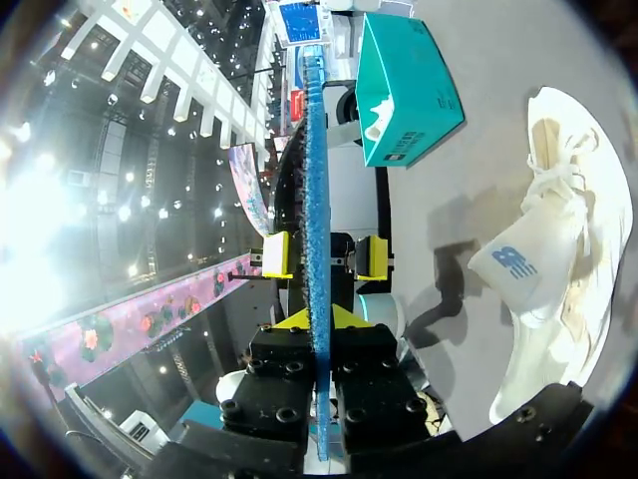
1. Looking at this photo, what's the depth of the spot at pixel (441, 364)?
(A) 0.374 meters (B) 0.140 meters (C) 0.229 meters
(A)
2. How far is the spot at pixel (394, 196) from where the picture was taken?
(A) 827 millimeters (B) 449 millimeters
(A)
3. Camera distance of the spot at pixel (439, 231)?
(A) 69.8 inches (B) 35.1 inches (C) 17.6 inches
(C)
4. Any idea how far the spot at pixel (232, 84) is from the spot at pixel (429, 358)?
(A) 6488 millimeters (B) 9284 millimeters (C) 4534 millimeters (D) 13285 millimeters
(B)
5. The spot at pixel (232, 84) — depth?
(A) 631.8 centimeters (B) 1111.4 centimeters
(A)
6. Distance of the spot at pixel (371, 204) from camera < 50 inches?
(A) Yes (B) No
(B)
